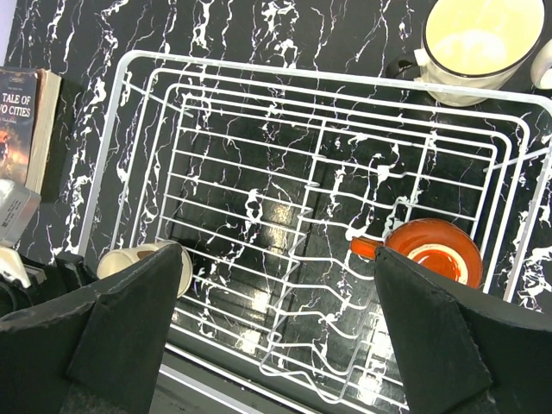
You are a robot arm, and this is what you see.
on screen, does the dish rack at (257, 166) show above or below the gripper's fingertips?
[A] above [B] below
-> A
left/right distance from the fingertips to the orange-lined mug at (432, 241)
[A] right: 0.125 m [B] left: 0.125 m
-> A
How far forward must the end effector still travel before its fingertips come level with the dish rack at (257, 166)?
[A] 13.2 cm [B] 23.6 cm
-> B
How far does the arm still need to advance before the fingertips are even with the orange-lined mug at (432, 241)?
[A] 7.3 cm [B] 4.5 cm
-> A
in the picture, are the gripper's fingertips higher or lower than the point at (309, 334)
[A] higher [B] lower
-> A
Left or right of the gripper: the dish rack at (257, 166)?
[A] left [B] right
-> A
